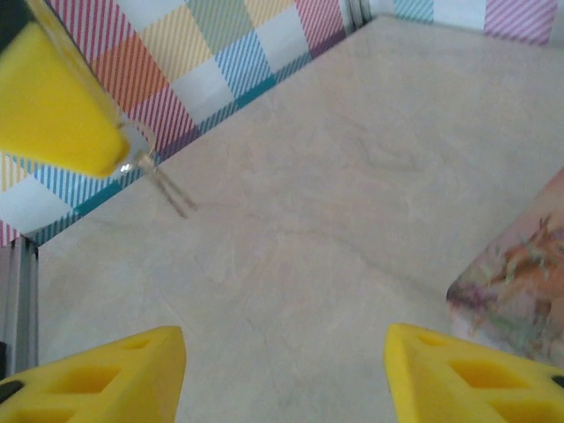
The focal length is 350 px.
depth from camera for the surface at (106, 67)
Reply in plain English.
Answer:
Looks like 51.2 cm.
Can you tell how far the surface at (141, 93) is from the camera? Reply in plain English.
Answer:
It's 55.6 cm away.
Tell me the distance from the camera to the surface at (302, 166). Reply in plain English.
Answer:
Roughly 43.8 cm.
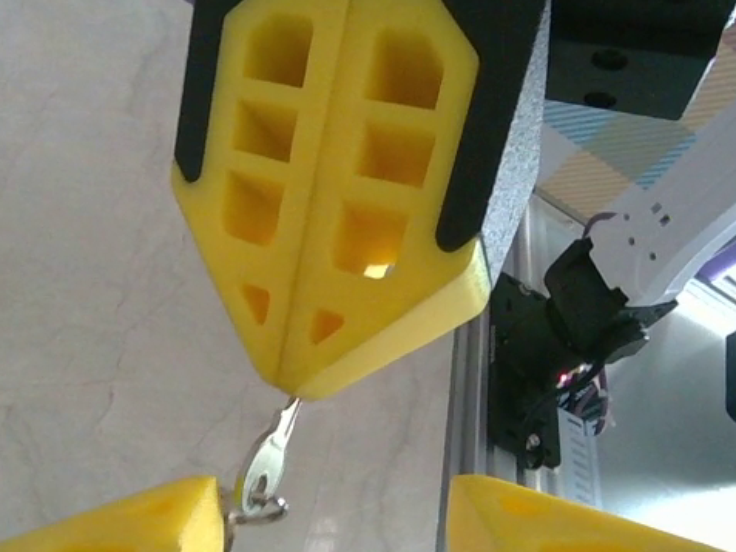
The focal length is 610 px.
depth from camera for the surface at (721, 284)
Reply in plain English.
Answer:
Looks like 94.1 cm.
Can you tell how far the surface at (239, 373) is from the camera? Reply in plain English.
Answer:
It's 40.7 cm away.
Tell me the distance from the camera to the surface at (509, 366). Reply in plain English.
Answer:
Roughly 54.5 cm.
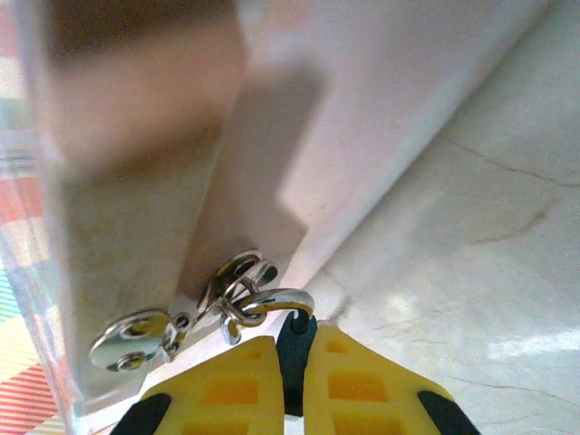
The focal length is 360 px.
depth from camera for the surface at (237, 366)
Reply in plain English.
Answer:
Looks like 7.3 cm.
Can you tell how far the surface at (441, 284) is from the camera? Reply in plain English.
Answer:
It's 11.9 cm away.
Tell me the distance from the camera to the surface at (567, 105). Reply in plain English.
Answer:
Roughly 8.2 cm.
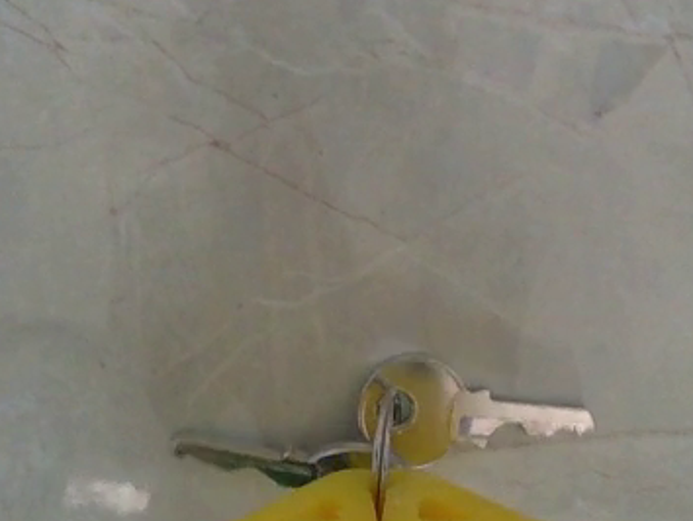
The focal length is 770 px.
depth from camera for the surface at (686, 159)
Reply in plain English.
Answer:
Looks like 9.0 cm.
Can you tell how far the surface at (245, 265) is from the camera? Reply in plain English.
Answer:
It's 9.2 cm away.
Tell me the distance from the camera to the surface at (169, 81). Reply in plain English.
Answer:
Roughly 8.5 cm.
